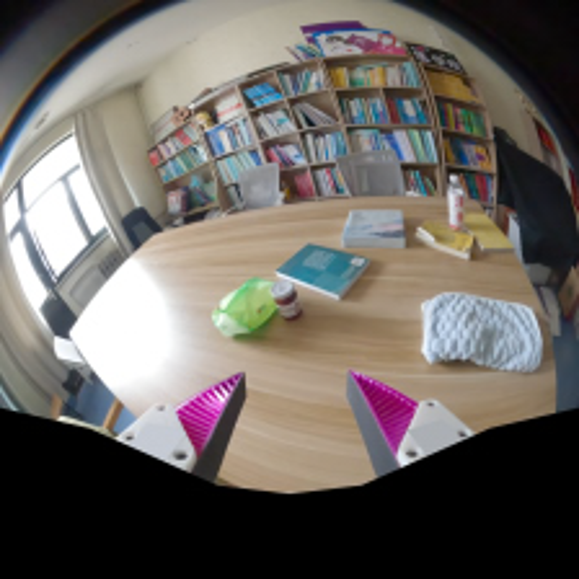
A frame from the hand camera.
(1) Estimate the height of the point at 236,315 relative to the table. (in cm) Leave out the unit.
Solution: 6.4
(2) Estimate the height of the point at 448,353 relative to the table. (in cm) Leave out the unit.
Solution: 3.6
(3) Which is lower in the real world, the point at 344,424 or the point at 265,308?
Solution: point at 344,424
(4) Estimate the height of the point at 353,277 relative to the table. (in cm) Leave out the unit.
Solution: 1.7
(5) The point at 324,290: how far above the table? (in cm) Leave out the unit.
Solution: 1.6
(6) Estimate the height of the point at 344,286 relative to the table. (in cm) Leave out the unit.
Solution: 1.6
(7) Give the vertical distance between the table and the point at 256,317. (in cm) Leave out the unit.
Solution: 3.1
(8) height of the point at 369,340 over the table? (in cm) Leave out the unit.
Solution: 0.0
